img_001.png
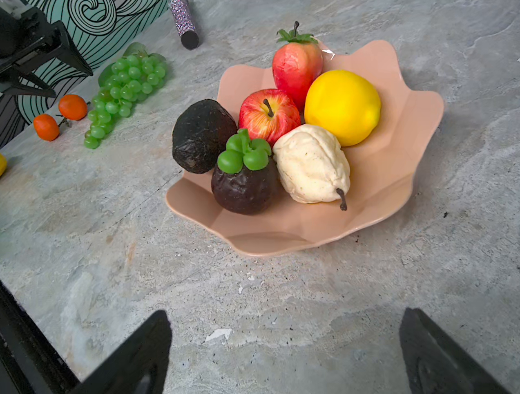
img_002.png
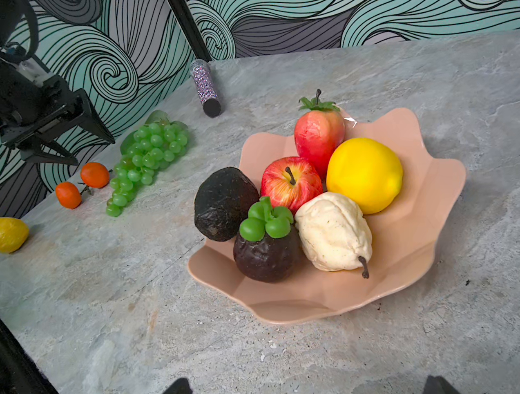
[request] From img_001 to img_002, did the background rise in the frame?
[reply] no
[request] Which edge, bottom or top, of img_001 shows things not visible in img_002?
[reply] bottom
